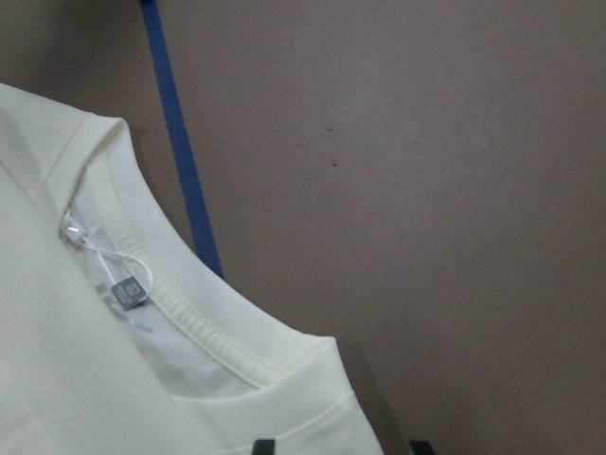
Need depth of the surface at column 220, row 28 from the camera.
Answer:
The surface at column 220, row 28 sits about 26.9 cm away.
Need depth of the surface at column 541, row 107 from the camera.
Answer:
The surface at column 541, row 107 sits about 22.2 cm away.
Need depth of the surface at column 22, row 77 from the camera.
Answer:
The surface at column 22, row 77 sits about 27.5 cm away.
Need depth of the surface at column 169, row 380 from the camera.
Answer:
The surface at column 169, row 380 sits about 19.5 cm away.
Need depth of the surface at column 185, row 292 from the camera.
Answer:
The surface at column 185, row 292 sits about 20.9 cm away.
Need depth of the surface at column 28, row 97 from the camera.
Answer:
The surface at column 28, row 97 sits about 26.7 cm away.
